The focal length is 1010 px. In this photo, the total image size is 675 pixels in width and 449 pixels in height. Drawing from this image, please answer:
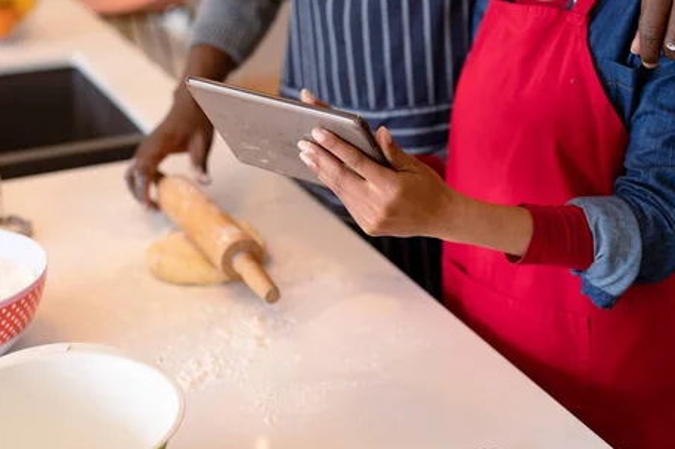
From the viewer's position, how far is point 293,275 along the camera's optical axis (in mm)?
1200

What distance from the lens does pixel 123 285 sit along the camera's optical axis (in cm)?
119

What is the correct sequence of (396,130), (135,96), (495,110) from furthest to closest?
(135,96)
(396,130)
(495,110)

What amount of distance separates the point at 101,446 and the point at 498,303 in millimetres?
492

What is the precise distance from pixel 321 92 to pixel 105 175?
0.33 meters

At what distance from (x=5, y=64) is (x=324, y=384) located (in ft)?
3.94

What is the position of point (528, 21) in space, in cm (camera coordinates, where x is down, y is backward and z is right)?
(-22, -111, 21)

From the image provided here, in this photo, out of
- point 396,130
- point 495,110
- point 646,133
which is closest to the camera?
point 646,133

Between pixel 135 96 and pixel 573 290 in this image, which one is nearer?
pixel 573 290

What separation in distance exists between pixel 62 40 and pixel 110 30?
0.34 feet

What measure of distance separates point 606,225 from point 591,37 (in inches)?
9.0

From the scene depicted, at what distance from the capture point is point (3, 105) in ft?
6.34

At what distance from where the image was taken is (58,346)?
0.88 metres

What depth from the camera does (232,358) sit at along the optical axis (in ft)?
3.42

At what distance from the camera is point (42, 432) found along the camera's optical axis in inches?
34.2

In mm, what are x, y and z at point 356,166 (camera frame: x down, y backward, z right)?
(-49, -850, 16)

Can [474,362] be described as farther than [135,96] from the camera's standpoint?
No

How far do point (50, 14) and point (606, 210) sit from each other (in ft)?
5.30

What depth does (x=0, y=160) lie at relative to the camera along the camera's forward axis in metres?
1.59

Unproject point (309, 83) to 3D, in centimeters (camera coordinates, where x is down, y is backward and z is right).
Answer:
(-20, -148, -4)

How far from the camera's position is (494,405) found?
948 millimetres

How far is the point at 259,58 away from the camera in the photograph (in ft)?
13.8

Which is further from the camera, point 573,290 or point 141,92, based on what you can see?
point 141,92
